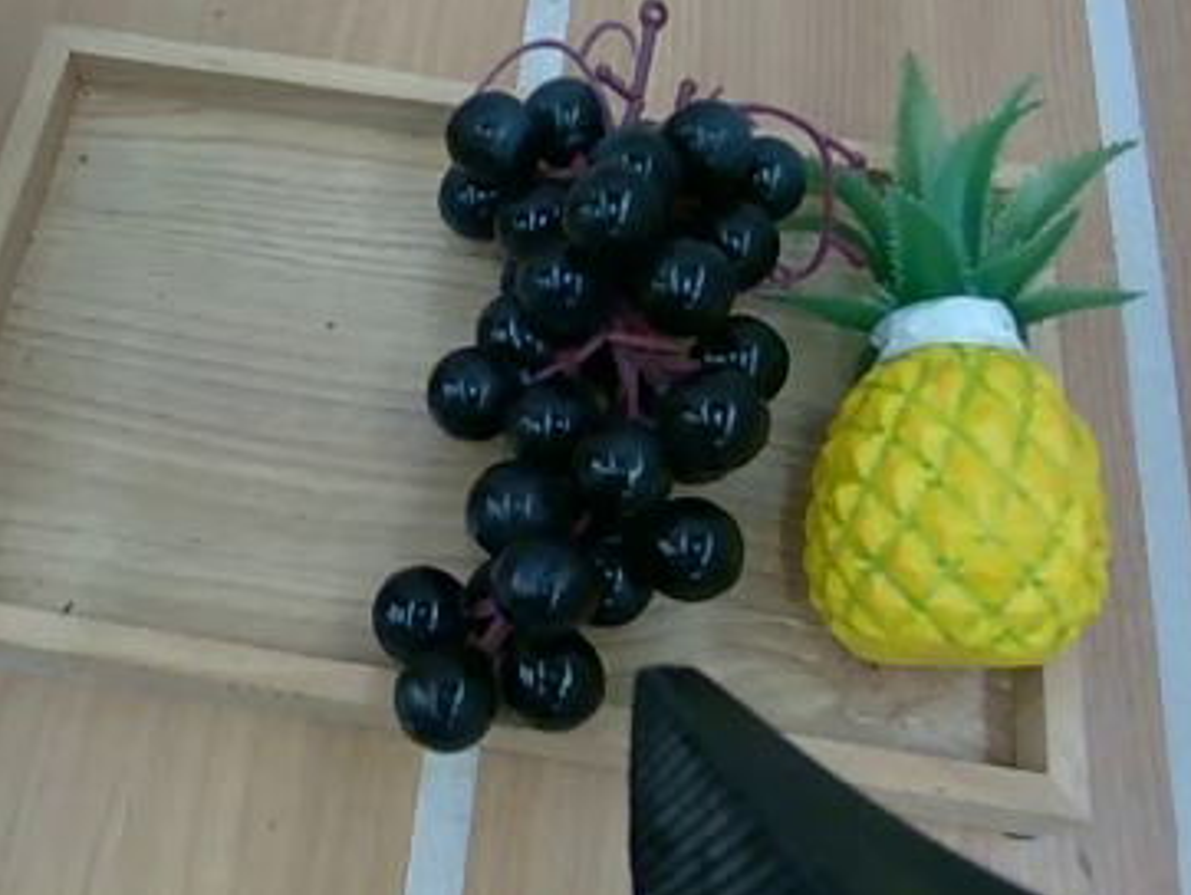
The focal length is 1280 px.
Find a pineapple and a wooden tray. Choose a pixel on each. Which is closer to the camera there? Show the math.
Pineapple: pixel (955, 518), depth ≈ 23.9 cm
Wooden tray: pixel (166, 468), depth ≈ 29.9 cm
Comparison: 23.9 < 29.9
Answer: pineapple
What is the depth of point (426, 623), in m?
0.259
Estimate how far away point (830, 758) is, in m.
0.260
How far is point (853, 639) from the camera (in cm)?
25.8
